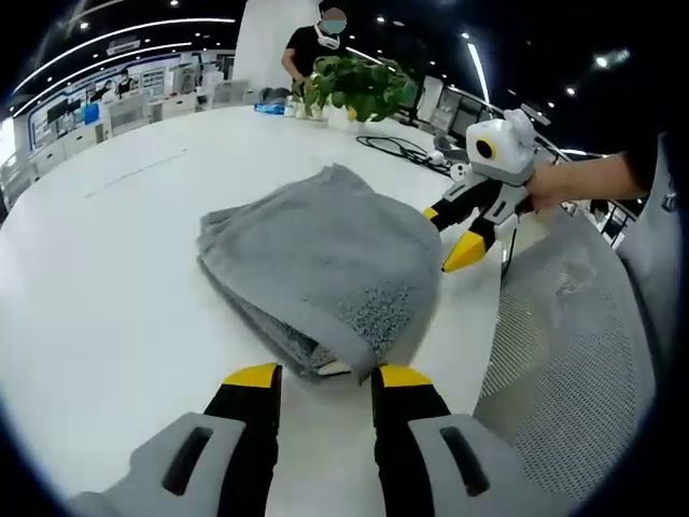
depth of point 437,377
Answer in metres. It's 0.148 m away.
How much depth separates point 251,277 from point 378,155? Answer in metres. Something like 0.390 m.
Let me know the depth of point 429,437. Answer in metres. About 0.048 m.
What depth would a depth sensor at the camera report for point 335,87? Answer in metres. It's about 0.546 m away.
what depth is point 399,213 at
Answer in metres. Close to 0.209 m.
